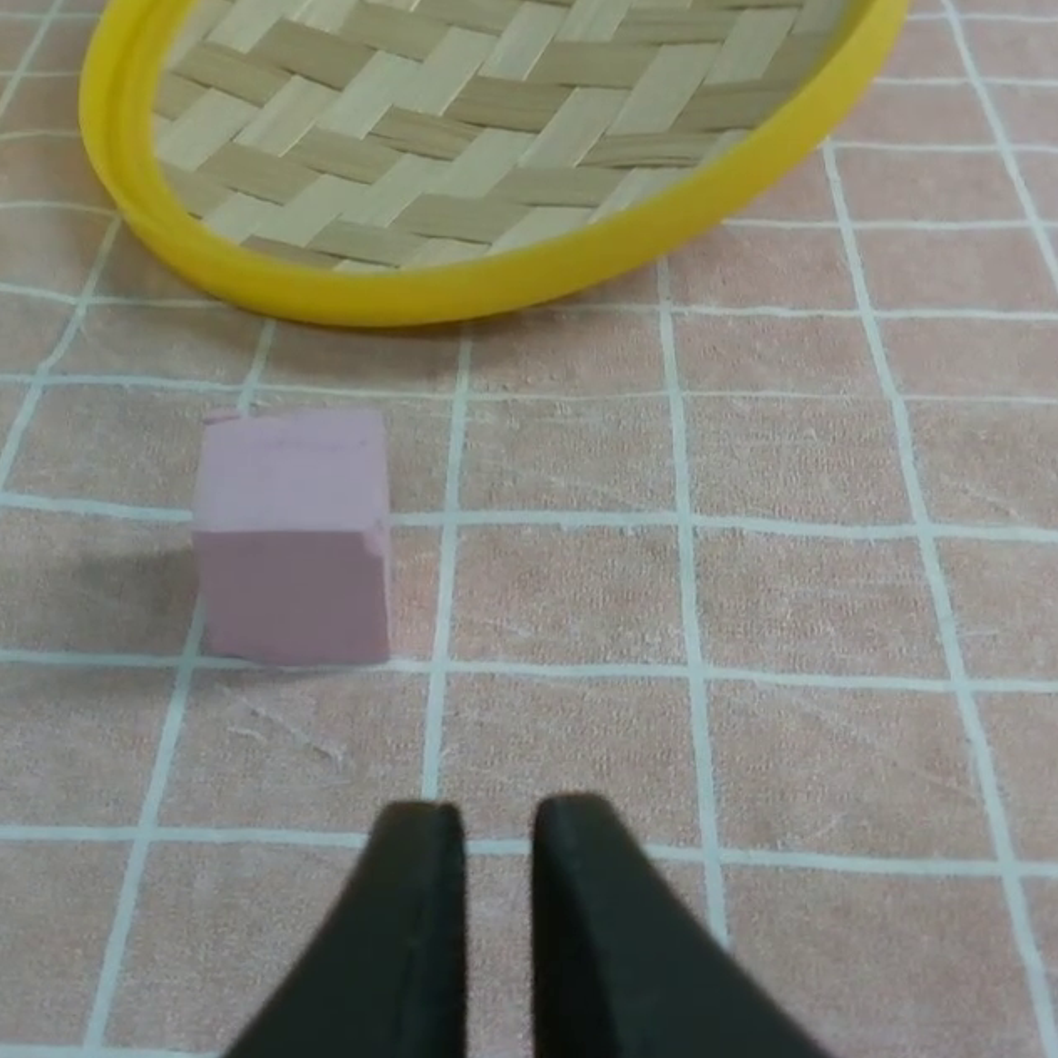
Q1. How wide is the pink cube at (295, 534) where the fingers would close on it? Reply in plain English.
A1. Width-wise, the pink cube at (295, 534) comes in at 1.4 inches.

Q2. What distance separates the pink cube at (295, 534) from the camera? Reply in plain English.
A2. The estimated depth of the pink cube at (295, 534) from the camera is 10.5 inches.

